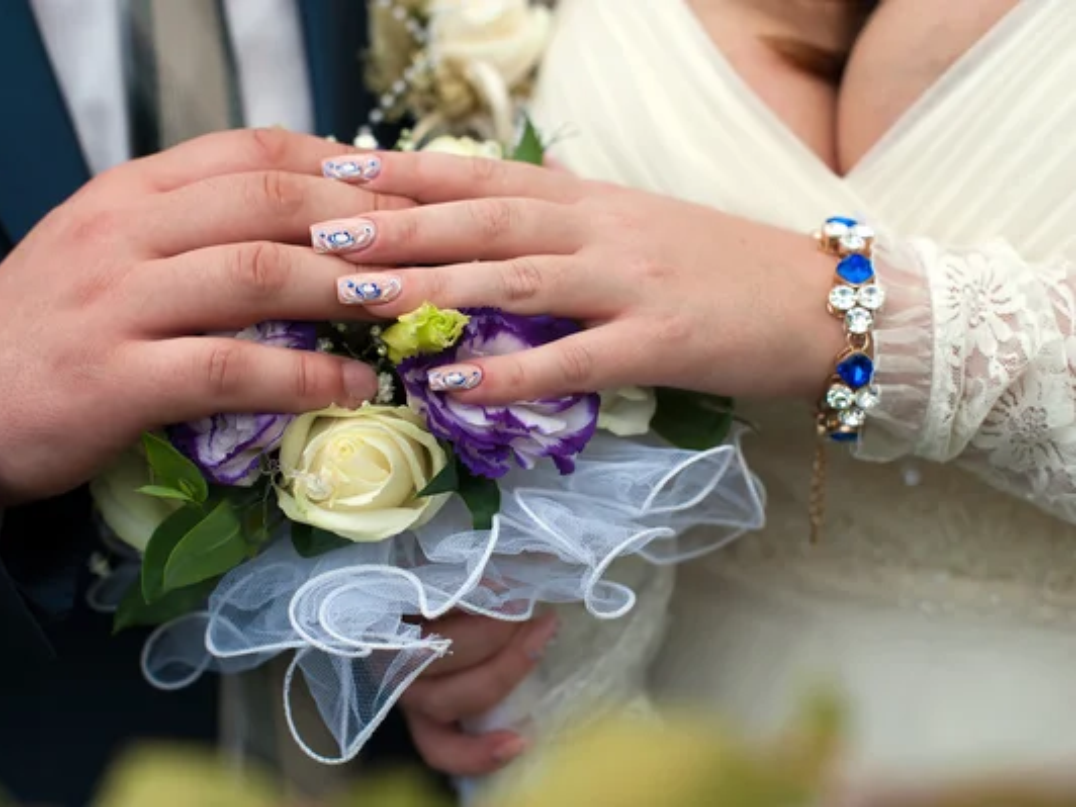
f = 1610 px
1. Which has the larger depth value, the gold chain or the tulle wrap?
the gold chain
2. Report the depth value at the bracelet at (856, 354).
48.8 cm
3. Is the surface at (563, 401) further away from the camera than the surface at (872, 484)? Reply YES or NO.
NO
